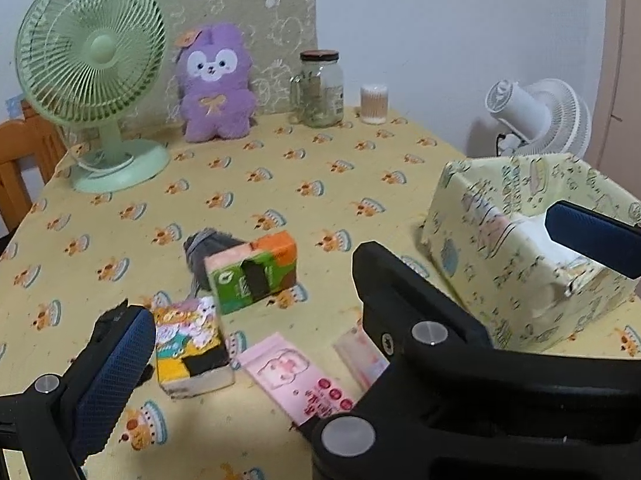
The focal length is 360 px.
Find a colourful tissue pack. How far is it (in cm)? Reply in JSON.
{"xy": [255, 270], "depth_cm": 27.5}
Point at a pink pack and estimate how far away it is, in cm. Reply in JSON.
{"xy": [304, 391], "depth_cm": 21.7}
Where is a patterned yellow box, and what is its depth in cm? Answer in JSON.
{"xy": [534, 294], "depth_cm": 18.3}
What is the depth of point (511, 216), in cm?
32.1
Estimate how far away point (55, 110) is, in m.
0.37
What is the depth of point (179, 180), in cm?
50.7
